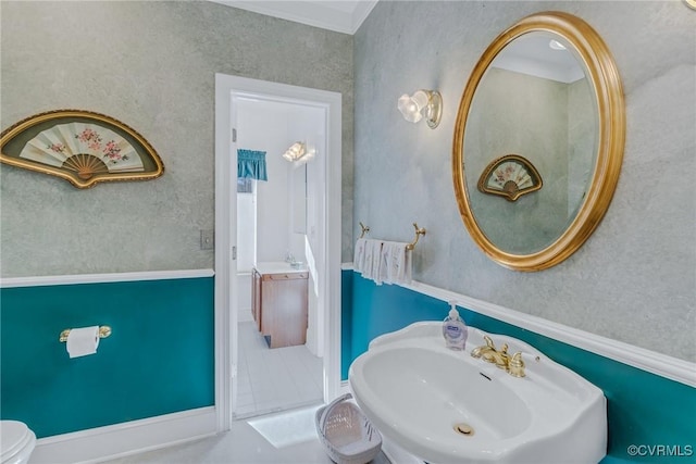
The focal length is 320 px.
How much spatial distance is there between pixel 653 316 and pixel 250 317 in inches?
164

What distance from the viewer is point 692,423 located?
2.20 ft

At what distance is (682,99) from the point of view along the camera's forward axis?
2.27ft

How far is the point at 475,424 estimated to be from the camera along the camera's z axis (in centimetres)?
100

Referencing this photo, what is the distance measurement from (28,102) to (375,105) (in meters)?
1.83

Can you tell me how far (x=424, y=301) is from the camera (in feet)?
4.96

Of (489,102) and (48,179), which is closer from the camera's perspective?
(489,102)

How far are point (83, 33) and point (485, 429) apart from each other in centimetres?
258

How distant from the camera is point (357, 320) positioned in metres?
2.18

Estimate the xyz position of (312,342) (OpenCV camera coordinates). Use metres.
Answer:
(-0.35, 1.10, 3.19)

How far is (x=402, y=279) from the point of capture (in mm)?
1588

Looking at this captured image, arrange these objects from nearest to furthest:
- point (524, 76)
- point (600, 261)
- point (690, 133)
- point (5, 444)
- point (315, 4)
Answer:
point (690, 133), point (600, 261), point (524, 76), point (5, 444), point (315, 4)

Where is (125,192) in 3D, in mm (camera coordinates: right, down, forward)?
(-1245, -219, 1795)

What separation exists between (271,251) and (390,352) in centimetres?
332

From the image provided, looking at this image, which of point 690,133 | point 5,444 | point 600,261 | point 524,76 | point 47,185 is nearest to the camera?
point 690,133

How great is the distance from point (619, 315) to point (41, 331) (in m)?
2.42

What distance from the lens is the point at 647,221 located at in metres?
0.75

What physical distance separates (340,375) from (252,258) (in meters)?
2.43

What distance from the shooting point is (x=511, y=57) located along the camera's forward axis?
1086mm

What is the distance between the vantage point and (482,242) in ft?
3.87

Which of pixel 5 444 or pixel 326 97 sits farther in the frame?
pixel 326 97

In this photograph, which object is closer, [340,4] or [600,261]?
[600,261]

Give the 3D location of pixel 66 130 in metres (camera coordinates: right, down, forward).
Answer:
(-1.45, -0.52, 1.65)
